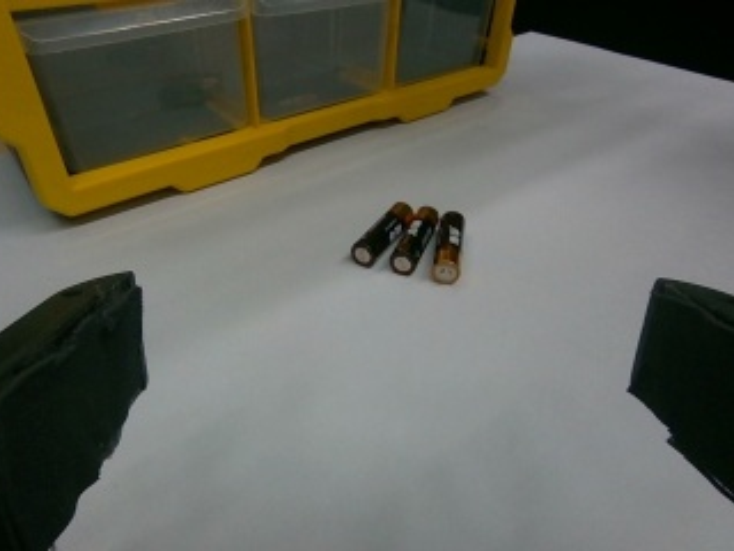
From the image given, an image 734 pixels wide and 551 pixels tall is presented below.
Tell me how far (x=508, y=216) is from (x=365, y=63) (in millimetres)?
160

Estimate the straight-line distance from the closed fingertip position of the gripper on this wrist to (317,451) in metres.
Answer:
0.09

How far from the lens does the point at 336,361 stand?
209 millimetres

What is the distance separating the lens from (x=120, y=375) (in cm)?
8.1

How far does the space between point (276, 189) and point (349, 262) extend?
0.09 meters

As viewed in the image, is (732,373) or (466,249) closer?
(732,373)

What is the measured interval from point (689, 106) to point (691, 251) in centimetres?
25.5

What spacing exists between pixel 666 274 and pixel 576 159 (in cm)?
13.3

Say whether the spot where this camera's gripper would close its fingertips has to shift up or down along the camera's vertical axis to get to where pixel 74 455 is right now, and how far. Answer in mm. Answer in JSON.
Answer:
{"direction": "down", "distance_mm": 18}

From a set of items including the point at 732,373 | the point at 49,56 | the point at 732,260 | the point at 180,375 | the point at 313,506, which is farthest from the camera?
the point at 732,260

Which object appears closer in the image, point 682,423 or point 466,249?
point 682,423

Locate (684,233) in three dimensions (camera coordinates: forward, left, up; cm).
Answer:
(30.2, -18.7, 2.5)

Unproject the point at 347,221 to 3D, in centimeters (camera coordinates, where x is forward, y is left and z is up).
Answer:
(29.2, 1.2, 3.1)

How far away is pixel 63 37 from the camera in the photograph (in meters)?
0.23

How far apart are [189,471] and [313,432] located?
45 mm

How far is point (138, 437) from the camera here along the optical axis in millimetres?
175

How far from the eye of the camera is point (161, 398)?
7.45 inches

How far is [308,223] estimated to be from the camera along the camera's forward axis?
0.946 feet

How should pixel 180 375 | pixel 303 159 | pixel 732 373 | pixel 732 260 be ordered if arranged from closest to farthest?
1. pixel 732 373
2. pixel 180 375
3. pixel 732 260
4. pixel 303 159

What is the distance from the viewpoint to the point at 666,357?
86 millimetres

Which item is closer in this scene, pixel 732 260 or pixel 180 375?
pixel 180 375

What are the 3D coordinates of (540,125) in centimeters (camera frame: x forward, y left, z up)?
(42.0, -14.3, 12.5)

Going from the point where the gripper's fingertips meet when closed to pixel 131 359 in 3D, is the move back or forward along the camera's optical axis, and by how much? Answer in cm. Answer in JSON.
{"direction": "back", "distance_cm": 2.8}

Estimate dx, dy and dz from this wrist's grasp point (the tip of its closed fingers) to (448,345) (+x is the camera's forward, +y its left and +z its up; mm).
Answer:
(106, -32, -23)

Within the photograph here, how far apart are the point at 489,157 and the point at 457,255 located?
0.15m

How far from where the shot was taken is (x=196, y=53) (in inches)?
10.94

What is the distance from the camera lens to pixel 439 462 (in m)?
0.18
